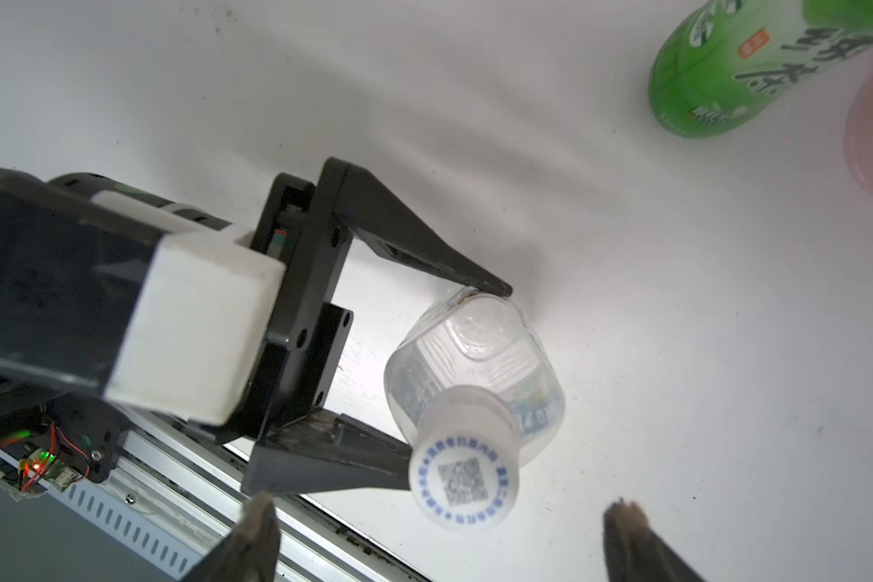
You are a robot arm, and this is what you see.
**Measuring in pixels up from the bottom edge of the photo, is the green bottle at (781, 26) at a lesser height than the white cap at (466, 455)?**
No

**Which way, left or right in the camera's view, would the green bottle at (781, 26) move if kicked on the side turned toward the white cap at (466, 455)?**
Right

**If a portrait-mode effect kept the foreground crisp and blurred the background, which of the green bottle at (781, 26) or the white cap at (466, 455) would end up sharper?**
The white cap

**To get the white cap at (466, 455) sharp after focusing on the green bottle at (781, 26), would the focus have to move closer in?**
Yes

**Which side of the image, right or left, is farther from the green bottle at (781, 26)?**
Left

